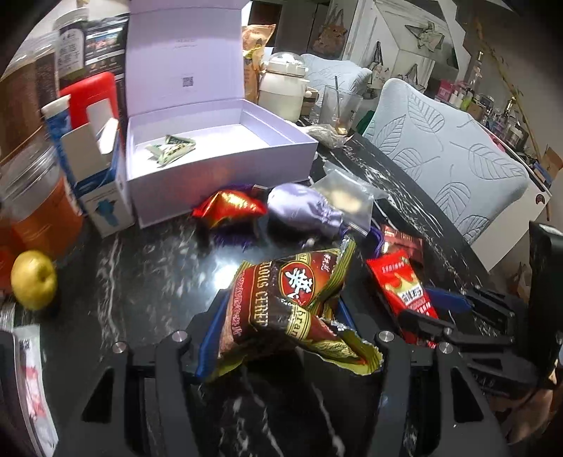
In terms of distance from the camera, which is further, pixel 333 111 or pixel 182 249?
pixel 333 111

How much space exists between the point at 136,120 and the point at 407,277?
44.0 centimetres

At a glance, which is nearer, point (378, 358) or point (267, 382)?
point (378, 358)

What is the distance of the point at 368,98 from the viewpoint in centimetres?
173.4

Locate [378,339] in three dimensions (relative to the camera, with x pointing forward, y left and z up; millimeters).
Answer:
(72, -38, -40)

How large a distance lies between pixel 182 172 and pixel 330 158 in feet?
0.870

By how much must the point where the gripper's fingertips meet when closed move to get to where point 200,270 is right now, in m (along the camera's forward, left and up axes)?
(0.043, 0.067, 0.007)

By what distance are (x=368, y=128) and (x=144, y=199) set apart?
56.8 centimetres

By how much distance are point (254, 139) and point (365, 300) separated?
1.007 ft

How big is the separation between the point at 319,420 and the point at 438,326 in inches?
4.36

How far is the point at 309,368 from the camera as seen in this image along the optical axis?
13.5 cm

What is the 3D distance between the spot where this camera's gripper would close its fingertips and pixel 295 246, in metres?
0.084

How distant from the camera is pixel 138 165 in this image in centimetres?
25.2

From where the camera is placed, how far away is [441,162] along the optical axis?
1.226 feet

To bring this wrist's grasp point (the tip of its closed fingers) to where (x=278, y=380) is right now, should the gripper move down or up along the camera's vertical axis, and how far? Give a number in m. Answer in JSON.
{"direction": "down", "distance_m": 0.064}

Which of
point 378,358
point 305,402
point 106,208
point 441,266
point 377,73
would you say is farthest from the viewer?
point 377,73

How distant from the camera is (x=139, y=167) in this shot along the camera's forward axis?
9.82 inches

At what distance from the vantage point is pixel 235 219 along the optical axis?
0.191 metres

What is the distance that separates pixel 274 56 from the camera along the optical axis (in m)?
0.322

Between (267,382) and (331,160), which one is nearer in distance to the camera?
(267,382)

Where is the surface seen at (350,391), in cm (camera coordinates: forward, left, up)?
(12.5, -5.2, -11.5)

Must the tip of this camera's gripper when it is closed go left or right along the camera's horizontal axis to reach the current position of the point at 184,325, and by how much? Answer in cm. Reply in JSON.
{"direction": "left", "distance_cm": 7.0}

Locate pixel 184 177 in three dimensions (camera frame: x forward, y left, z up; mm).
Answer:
(184, 90, 57)

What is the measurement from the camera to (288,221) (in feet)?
0.649

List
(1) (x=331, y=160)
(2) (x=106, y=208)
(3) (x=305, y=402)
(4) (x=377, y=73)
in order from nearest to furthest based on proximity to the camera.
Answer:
(3) (x=305, y=402), (2) (x=106, y=208), (1) (x=331, y=160), (4) (x=377, y=73)

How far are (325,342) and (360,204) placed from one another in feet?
0.597

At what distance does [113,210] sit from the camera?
0.161 metres
